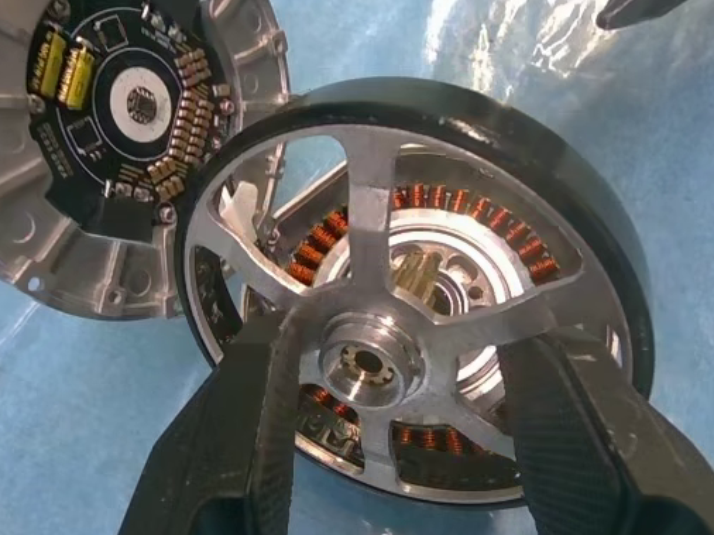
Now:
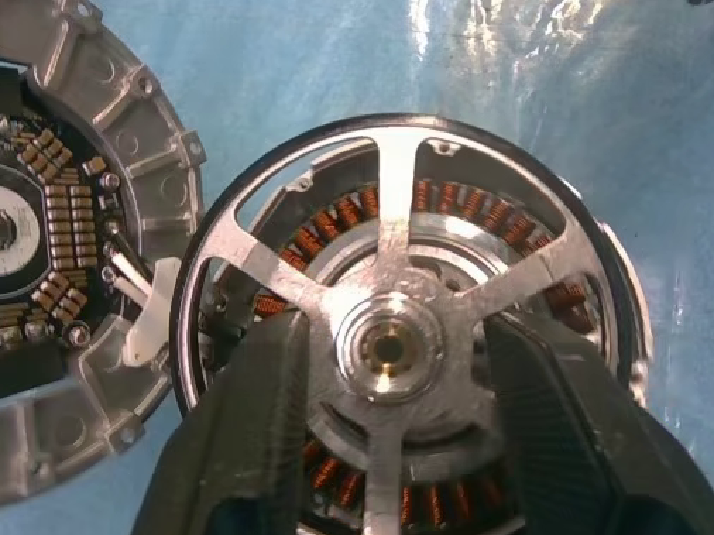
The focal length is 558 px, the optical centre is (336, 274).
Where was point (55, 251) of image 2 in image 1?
[174, 142]
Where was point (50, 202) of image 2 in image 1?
[184, 103]
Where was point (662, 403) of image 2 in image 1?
hidden
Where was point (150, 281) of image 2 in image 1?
[231, 195]
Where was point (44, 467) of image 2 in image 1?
[118, 299]
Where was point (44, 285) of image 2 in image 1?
[158, 163]
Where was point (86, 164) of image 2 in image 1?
[216, 86]
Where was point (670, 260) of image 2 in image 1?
hidden
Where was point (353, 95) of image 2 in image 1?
hidden
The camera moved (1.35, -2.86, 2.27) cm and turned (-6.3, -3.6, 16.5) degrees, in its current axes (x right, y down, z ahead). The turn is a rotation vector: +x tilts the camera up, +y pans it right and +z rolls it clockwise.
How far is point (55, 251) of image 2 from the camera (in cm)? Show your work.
Match in image 1: (174, 142)
Lens distortion: small
Without the rotation = (174, 142) rotated by (6.3, 3.6, -16.5) degrees = (167, 127)
Disparity in y = 127 - 251 = -124 px
Pixels from centre = 127 - 274 = -147 px
Depth = (focal length × move down - pixels from centre × move ahead) / disparity = (558 × (-2.86) - (-147) × 2.27) / (-124) = (-1595.88 - (-333.69)) / (-124) = -1262.19 / (-124) = 10.2 cm
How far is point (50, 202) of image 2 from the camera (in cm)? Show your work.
Match in image 1: (184, 103)
Lens distortion: small
Without the rotation = (184, 103) rotated by (6.3, 3.6, -16.5) degrees = (164, 85)
Disparity in y = 85 - 202 = -117 px
Pixels from centre = 85 - 274 = -189 px
Depth = (focal length × move down - pixels from centre × move ahead) / disparity = (558 × (-2.86) - (-189) × 2.27) / (-117) = (-1595.88 - (-429.03)) / (-117) = -1166.85 / (-117) = 10.0 cm
